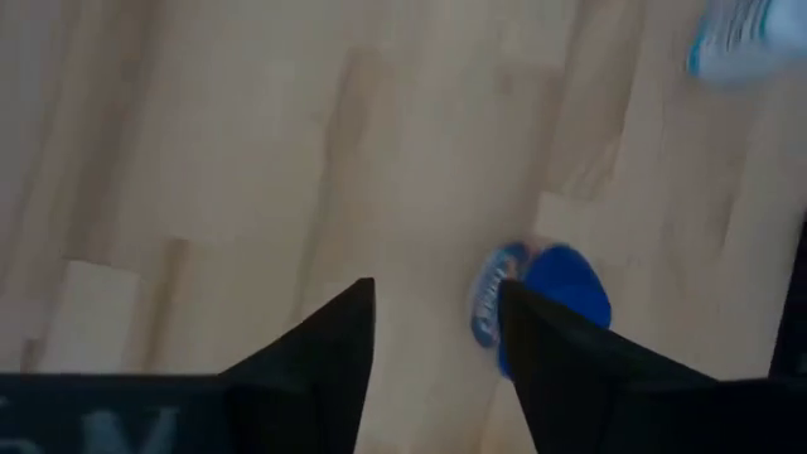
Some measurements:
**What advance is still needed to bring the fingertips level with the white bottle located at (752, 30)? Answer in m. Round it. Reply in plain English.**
Something like 0.16 m.

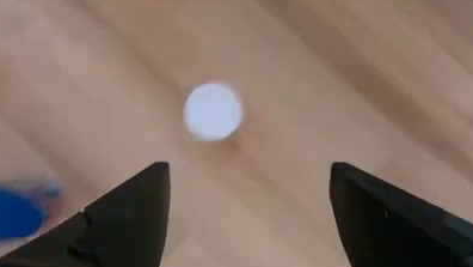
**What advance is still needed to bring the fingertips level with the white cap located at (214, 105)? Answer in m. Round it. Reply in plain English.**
Something like 0.19 m.

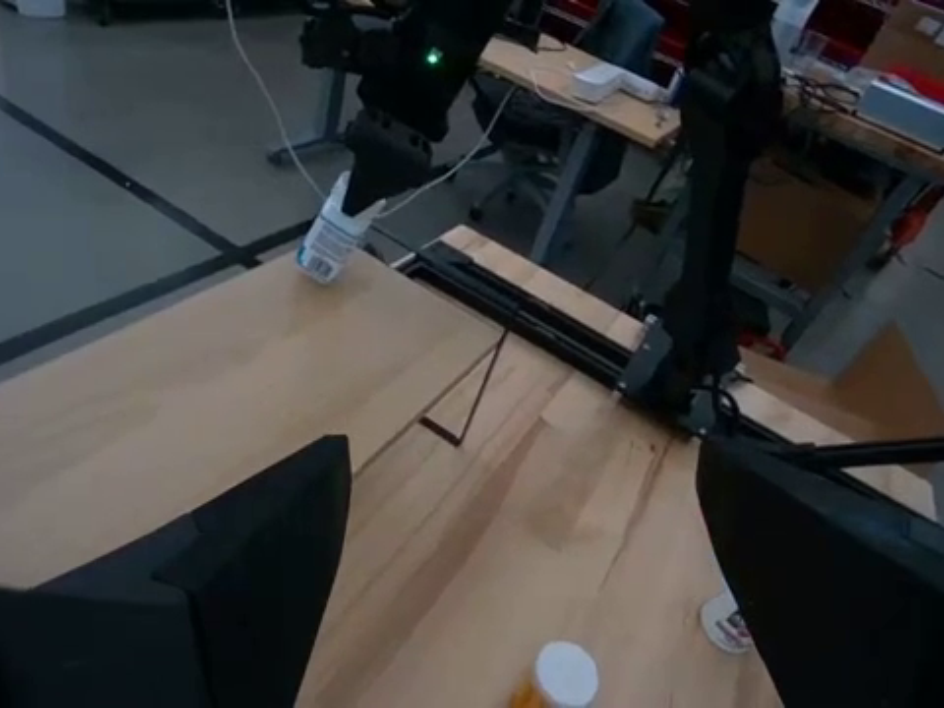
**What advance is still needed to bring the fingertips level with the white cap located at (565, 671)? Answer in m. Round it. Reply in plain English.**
Something like 0.24 m.

